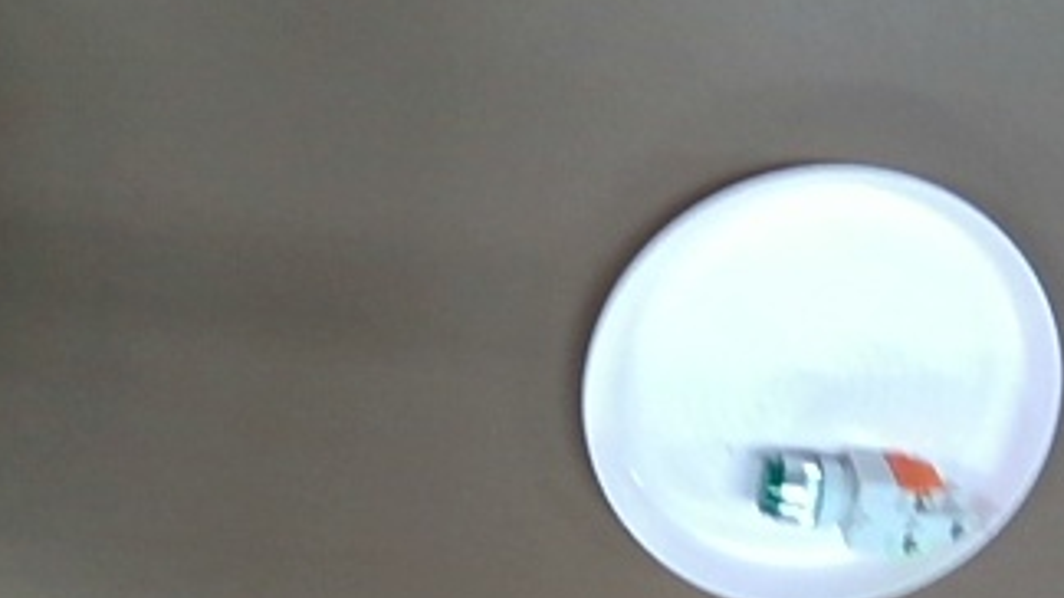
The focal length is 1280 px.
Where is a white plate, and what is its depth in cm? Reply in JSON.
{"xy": [825, 303], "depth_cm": 49.6}
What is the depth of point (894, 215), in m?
0.480
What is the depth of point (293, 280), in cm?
50.2
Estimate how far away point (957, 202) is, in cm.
46.7
